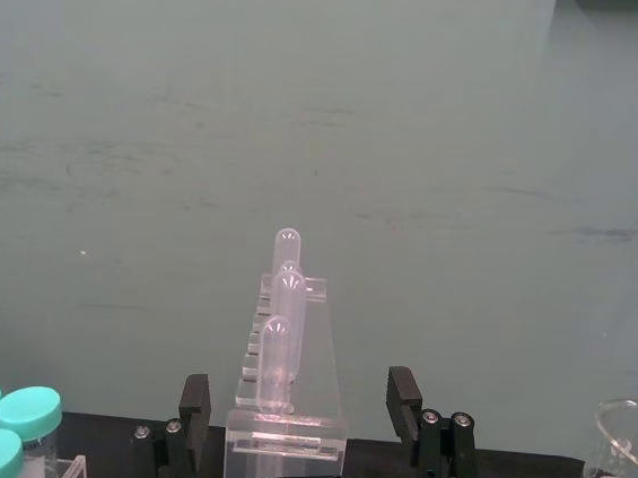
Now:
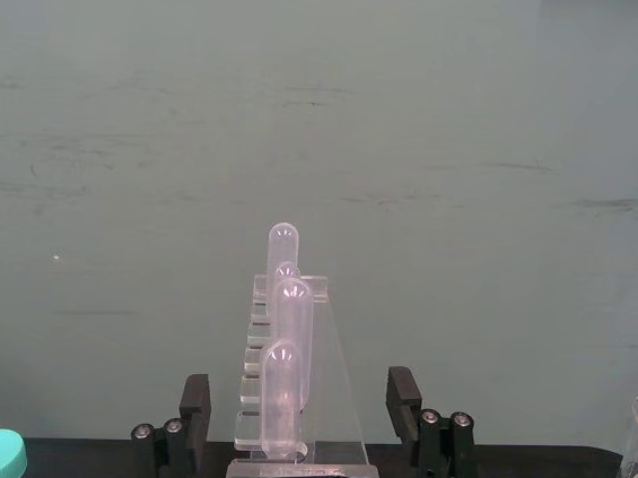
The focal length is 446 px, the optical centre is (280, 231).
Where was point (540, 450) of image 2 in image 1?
[519, 456]
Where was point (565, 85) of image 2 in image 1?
[567, 118]
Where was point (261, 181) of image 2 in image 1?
[276, 193]
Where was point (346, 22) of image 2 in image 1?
[362, 51]
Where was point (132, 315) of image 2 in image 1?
[149, 311]
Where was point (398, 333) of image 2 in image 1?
[398, 345]
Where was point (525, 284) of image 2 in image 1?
[523, 305]
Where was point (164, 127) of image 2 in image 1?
[190, 138]
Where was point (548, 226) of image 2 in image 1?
[547, 251]
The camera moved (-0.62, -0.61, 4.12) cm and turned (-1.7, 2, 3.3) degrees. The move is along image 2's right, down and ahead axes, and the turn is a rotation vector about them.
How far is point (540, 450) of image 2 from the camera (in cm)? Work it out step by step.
Same point in image 1: (519, 456)
Lens distortion: small
Corrected for the turn = (519, 456) rotated by (1.7, -2, -3.3) degrees = (508, 423)
Parallax in x = 508 − 540 = -32 px
Pixels from centre = 508 − 280 = 228 px
Depth = (focal length × move right − pixels from centre × move ahead) / parallax = (446 × (-0.62) − 228 × 4.12) / (-32) = (-276.52 − 939.36) / (-32) = -1215.88 / (-32) = 38.0 cm
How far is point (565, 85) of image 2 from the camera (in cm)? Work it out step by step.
Same point in image 1: (567, 118)
Lens distortion: small
Corrected for the turn = (567, 118) rotated by (1.7, -2, -3.3) degrees = (541, 91)
Parallax in x = 541 − 565 = -24 px
Pixels from centre = 541 − 280 = 261 px
Depth = (focal length × move right − pixels from centre × move ahead) / parallax = (446 × (-0.62) − 261 × 4.12) / (-24) = (-276.52 − 1075.32) / (-24) = -1351.84 / (-24) = 56.3 cm
